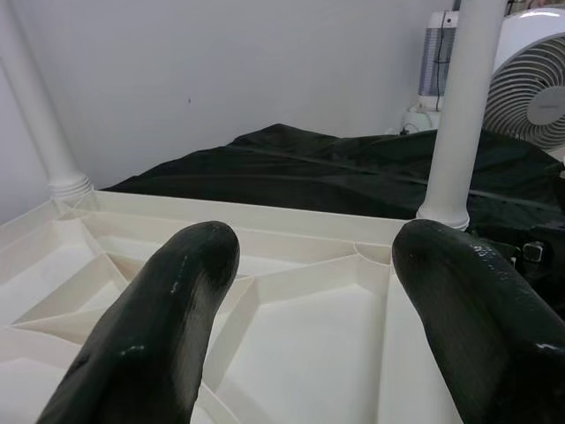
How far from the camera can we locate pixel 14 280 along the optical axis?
0.362 m

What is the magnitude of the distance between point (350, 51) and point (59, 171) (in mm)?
713

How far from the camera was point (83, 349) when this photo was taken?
0.061m

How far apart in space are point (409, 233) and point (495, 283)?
0.032 metres

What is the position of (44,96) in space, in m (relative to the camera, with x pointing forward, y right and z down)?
(0.432, -0.290, -0.139)

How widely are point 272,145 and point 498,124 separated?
17.85 inches

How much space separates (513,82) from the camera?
663mm

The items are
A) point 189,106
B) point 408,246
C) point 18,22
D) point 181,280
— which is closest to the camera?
point 181,280

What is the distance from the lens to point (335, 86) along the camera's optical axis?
892mm

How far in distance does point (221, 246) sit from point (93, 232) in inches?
16.78

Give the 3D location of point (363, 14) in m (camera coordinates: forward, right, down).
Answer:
(0.875, 0.192, -0.482)

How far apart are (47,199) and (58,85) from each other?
0.142m

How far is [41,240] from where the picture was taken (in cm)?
43.9

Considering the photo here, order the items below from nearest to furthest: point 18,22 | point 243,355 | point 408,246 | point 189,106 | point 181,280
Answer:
point 181,280 → point 408,246 → point 243,355 → point 18,22 → point 189,106

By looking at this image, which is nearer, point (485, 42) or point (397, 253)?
point (397, 253)

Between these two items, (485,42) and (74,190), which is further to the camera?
(74,190)

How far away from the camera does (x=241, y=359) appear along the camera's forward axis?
265mm

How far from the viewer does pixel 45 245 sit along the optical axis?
0.430 m

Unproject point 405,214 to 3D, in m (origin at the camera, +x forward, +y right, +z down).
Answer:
(0.442, 0.149, 0.003)

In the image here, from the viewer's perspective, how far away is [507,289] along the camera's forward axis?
63 millimetres

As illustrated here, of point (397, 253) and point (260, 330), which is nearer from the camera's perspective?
point (397, 253)

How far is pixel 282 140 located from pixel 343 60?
0.292 metres

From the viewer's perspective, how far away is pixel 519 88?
2.196 ft
